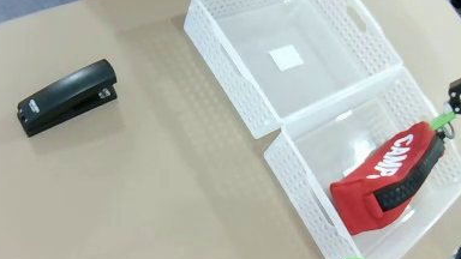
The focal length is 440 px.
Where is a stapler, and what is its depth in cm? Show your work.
Position in the image: (67, 97)
Endpoints: (18, 119), (116, 75)
Apparent size = √((116 − 18)² + (119 − 75)²) = 107 px
True size ≈ 11.9 cm
Distance from the camera = focal length × true size ÷ apparent size = 440 × 11.9 ÷ 107 = 48.9 cm
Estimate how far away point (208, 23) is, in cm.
53.2
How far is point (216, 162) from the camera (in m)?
0.535
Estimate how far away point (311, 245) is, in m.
0.530
